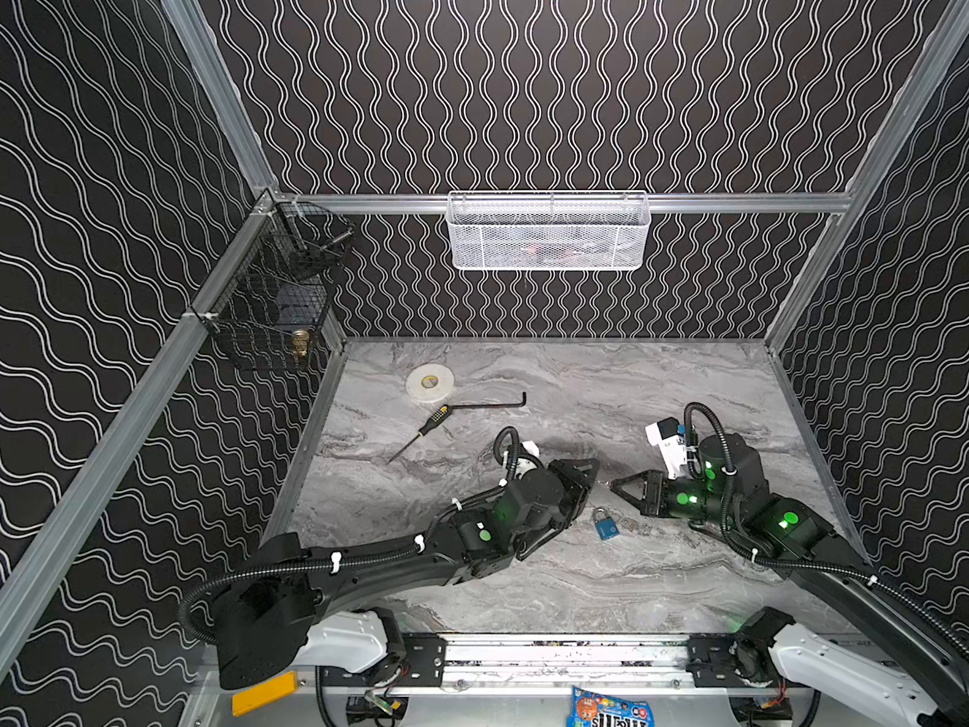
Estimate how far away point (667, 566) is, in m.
0.863
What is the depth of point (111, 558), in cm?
58.8
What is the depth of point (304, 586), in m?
0.441
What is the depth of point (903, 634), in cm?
44.6
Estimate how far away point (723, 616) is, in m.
0.805
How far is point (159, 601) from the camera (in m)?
0.667
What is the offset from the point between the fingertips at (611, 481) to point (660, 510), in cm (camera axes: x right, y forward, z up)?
5.3, -9.1, -2.3
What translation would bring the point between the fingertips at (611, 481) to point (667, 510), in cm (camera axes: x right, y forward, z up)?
6.6, -8.2, -2.4
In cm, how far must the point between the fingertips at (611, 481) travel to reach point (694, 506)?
14.5
